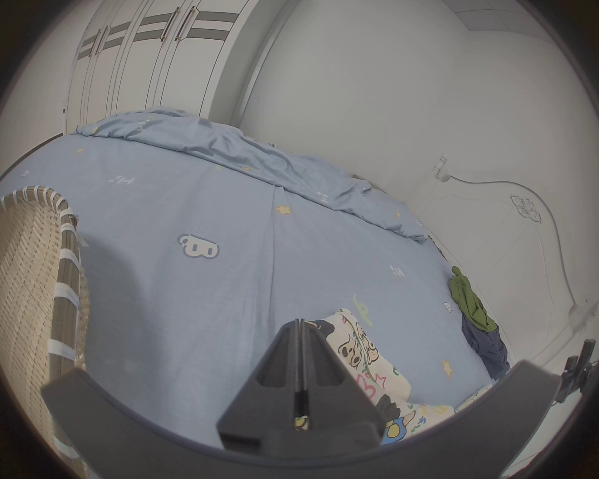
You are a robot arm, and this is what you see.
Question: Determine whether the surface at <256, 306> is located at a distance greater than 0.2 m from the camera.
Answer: No

